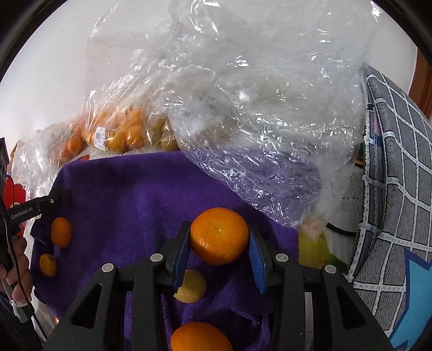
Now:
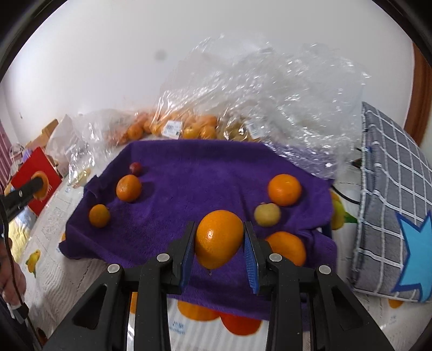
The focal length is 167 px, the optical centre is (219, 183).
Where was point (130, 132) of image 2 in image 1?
[69, 148]
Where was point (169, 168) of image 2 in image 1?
[95, 197]
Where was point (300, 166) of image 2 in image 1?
[244, 196]
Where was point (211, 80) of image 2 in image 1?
[132, 63]
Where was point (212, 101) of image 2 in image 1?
[136, 91]
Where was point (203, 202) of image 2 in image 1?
[122, 252]
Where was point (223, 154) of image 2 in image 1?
[141, 175]
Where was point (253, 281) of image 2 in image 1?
on the gripper
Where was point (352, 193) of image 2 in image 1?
[345, 217]
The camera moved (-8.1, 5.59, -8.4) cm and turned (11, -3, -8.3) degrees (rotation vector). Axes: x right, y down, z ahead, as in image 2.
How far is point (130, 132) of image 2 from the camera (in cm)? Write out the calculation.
Same point in image 1: (69, 148)
Lens distortion: too large to triangulate
Depth ≈ 35.8 cm
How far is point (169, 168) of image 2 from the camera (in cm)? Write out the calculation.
Same point in image 1: (95, 197)
Lens distortion: too large to triangulate
Depth ≈ 26.9 cm
